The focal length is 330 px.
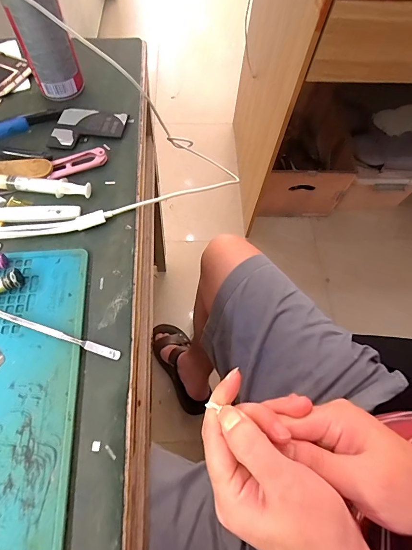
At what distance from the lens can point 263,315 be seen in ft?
1.653

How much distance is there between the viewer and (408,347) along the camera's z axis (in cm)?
61.3

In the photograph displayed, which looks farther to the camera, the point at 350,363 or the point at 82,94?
the point at 350,363

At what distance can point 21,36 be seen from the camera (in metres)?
0.284

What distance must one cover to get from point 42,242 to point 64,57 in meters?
0.208

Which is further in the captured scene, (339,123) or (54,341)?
(339,123)

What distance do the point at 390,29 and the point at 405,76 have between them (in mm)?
119

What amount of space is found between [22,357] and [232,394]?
15.7 cm

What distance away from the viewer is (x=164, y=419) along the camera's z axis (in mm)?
948

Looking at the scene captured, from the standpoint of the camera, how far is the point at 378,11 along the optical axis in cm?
47.5

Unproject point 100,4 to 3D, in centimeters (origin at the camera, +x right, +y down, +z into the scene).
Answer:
(-58.1, -149.9, 157.6)

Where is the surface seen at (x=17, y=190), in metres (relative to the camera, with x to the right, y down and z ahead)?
(-0.182, -0.082, 0.295)

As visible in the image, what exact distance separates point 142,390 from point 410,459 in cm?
25.6

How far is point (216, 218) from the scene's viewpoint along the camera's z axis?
121.6 centimetres

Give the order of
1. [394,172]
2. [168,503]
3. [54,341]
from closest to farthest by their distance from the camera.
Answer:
[54,341], [168,503], [394,172]

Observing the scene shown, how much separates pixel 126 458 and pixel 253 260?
37.1 centimetres

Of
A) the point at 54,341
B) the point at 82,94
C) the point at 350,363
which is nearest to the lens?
the point at 54,341

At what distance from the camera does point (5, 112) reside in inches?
13.59

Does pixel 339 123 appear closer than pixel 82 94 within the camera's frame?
No

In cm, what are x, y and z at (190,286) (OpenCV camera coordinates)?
(-5.6, 3.1, 111.7)

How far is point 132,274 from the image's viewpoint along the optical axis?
0.920 feet

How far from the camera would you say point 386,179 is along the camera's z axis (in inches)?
41.81

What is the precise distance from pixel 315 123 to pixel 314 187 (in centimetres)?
32.5
